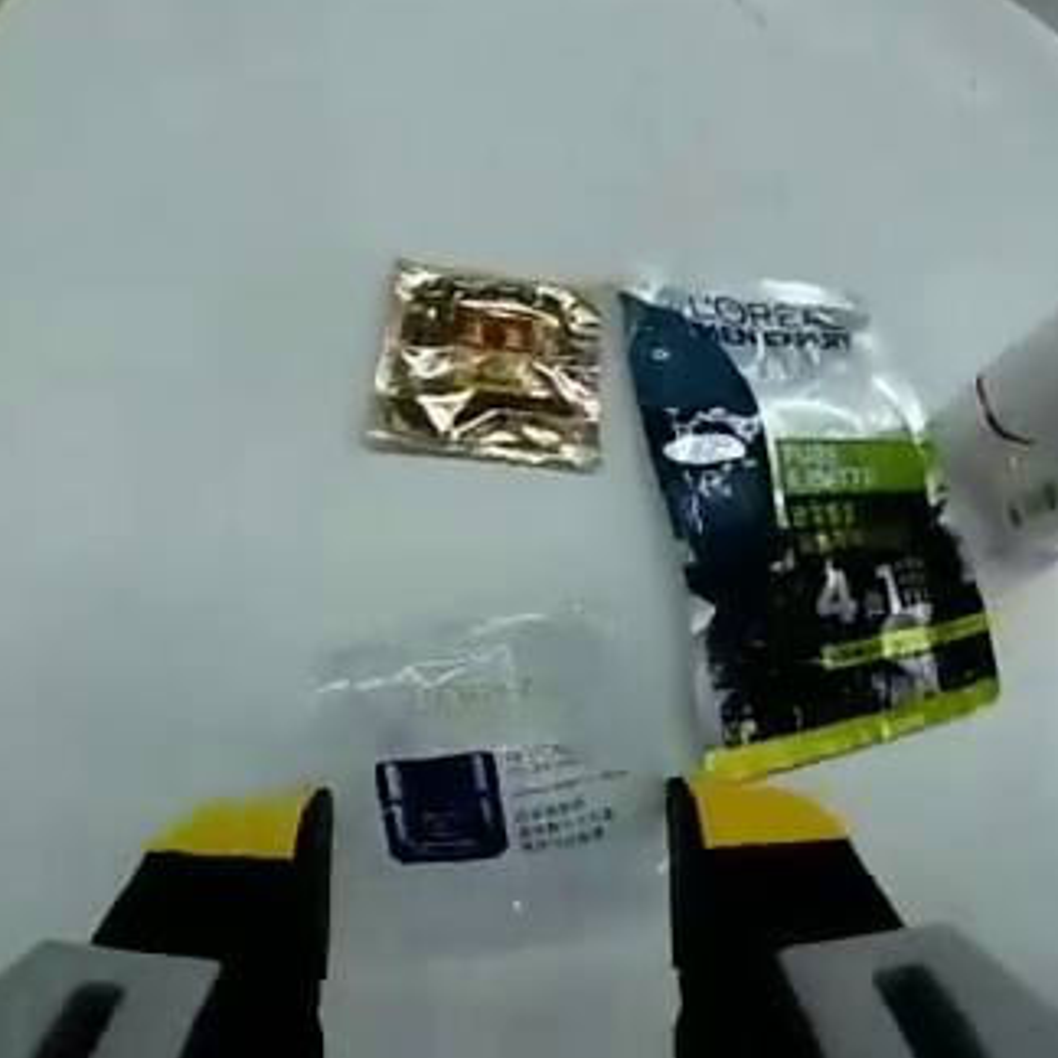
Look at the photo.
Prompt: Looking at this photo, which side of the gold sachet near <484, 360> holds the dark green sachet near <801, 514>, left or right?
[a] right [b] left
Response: [a] right

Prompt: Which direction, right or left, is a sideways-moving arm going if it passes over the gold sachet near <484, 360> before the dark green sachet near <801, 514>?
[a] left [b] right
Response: [b] right

